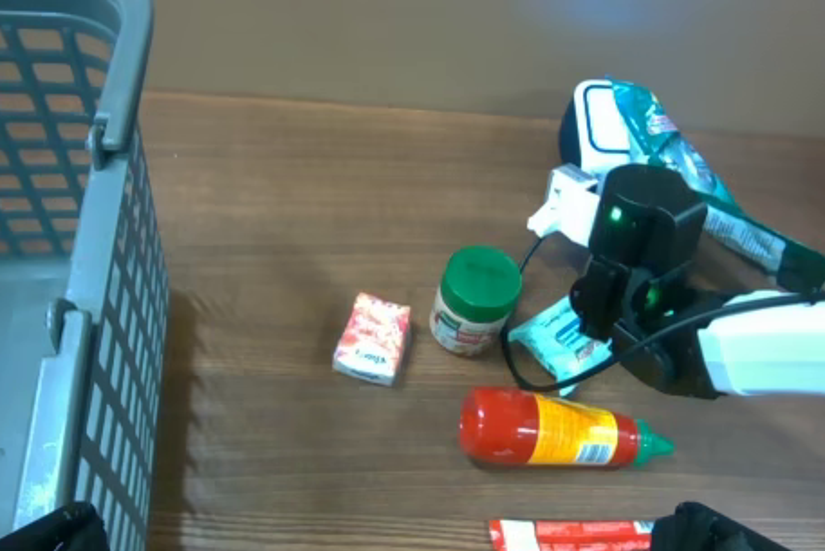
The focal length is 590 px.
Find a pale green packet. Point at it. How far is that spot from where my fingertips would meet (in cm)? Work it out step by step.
Where the fingertips would meet: pixel (383, 533), depth ≈ 9.5 cm
Pale green packet: pixel (562, 349), depth ≈ 53.1 cm
Forward = object depth - fingertip depth = 53.1 - 9.5 = 43.6 cm
Right of the fingertips ≈ 15.8 cm
Down from the fingertips ≈ -1.3 cm
Distance = sqrt(forward^2 + right^2 + down^2) = sqrt(43.6^2 + 15.8^2 + (-1.3)^2) = 46.4 cm
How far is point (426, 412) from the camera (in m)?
0.513
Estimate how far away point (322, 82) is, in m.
0.704
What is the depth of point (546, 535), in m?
0.456
